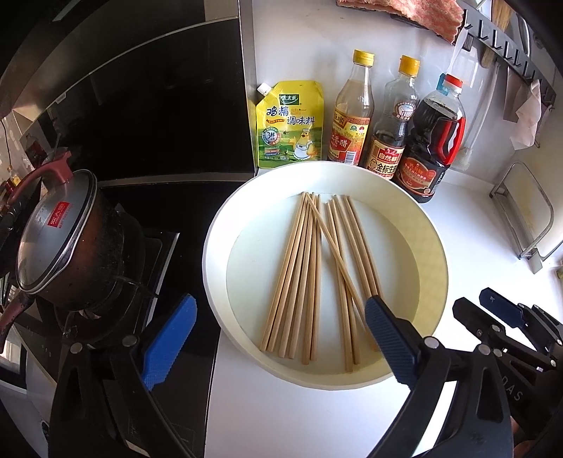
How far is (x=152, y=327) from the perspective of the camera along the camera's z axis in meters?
0.073

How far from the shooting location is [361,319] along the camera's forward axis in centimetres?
22.6

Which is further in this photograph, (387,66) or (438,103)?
(387,66)

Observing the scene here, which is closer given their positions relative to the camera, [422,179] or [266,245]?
[266,245]

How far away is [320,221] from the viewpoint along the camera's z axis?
29.8 cm

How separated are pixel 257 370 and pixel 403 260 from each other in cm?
24.1

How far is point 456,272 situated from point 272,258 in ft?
1.042

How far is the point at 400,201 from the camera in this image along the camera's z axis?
0.913 ft

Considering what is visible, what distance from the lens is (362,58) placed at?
214 mm

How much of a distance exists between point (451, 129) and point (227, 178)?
42.1cm

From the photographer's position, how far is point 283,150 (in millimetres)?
388

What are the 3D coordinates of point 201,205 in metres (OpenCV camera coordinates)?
(-0.142, -0.055, 0.364)

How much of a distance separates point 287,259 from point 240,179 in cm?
20.5

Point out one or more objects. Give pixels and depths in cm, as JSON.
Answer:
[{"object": "round white basin", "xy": [436, 247], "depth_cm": 22.5}, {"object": "wooden chopsticks", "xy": [310, 275], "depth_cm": 25.5}, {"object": "seasoning pouch", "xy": [289, 123], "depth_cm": 36.0}]

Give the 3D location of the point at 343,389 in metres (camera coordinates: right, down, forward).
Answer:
(0.051, 0.124, 0.137)

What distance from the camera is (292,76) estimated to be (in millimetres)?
302

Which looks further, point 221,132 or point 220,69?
point 221,132

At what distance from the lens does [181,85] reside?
0.246m
